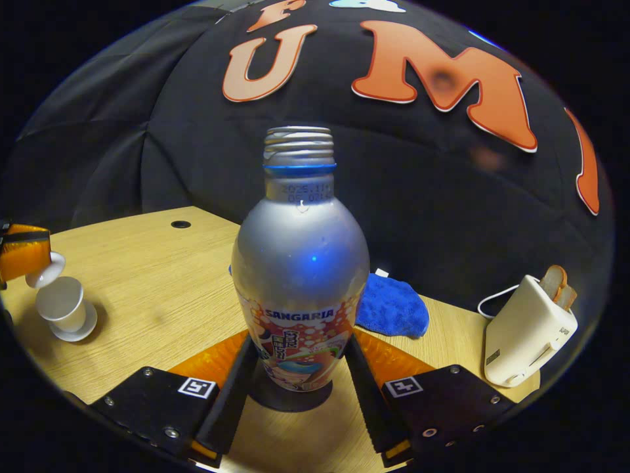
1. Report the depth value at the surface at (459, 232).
~26.9 centimetres
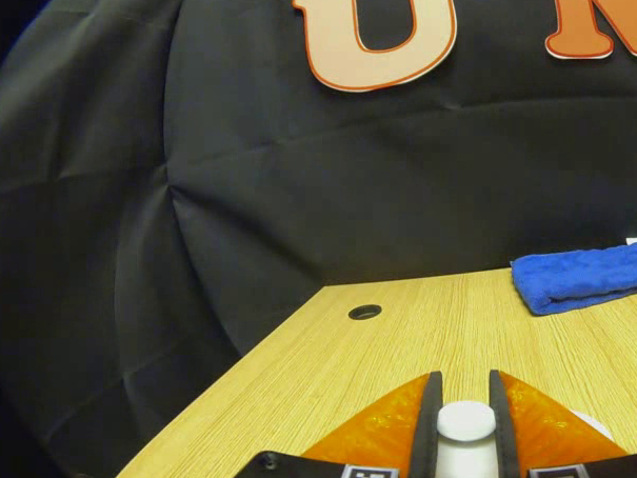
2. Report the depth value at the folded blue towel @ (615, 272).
~33.2 centimetres
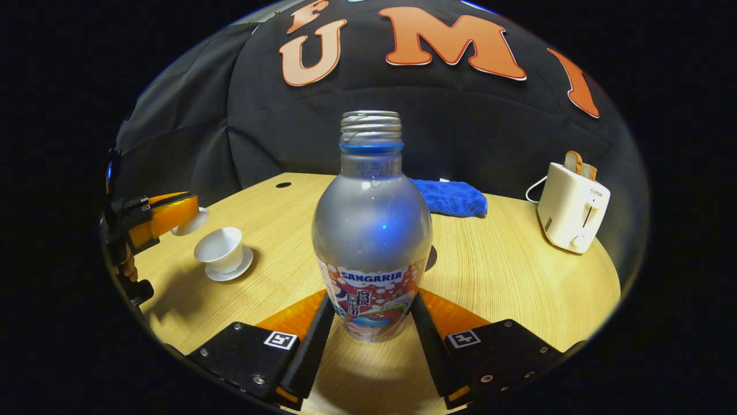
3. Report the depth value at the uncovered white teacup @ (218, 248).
~18.4 centimetres
